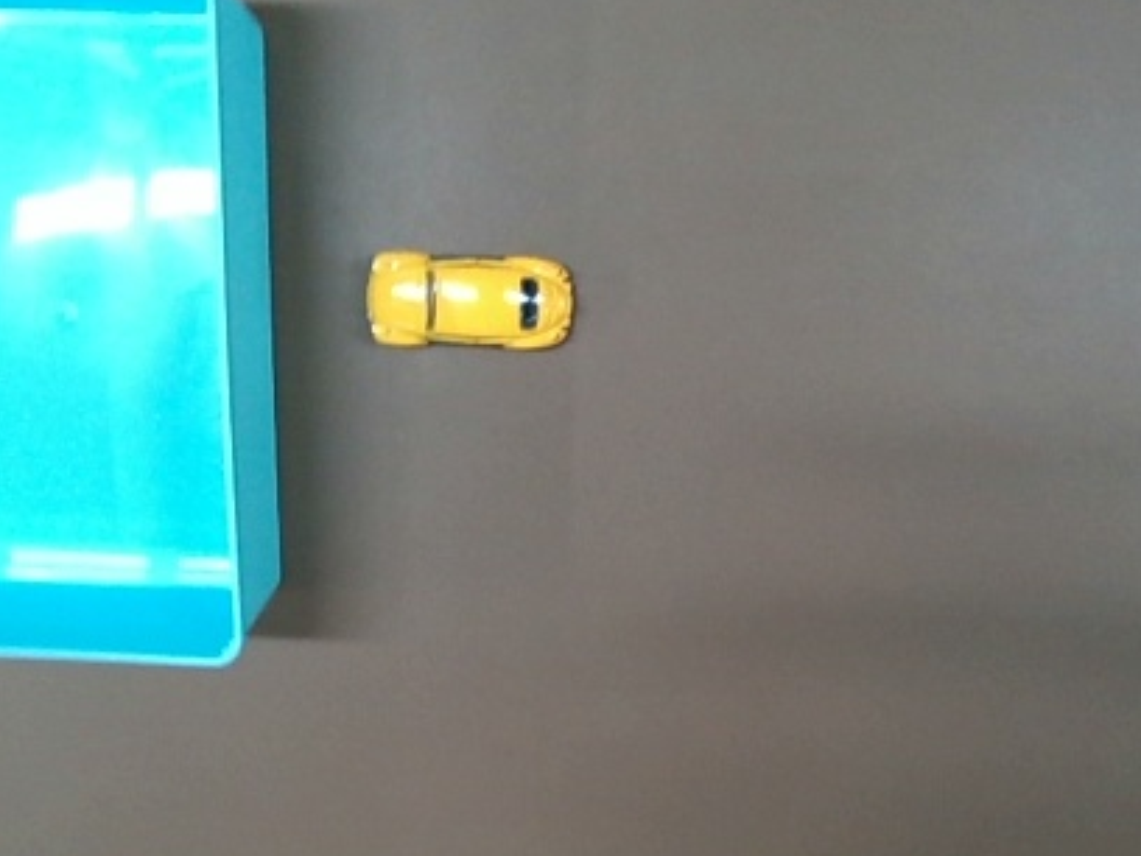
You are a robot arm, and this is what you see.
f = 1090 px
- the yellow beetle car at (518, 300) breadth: 4 cm.
